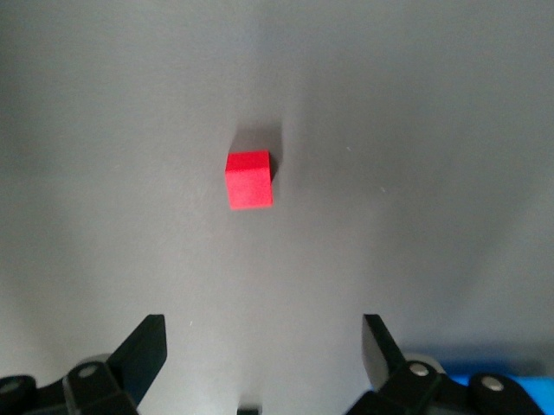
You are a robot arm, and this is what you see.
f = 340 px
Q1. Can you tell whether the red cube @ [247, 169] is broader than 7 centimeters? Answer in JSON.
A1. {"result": false}

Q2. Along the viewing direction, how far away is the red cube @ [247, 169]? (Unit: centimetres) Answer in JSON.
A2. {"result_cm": 26.3}

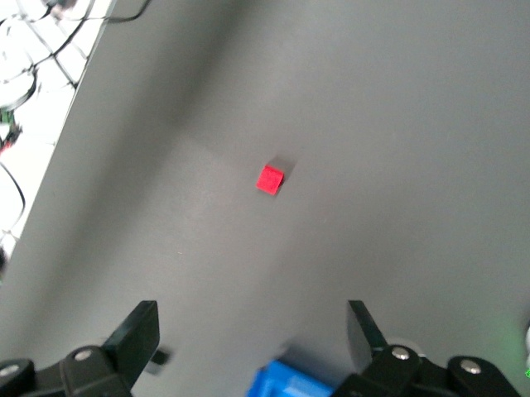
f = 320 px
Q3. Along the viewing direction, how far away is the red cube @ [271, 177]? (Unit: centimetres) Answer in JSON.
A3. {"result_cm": 55.4}

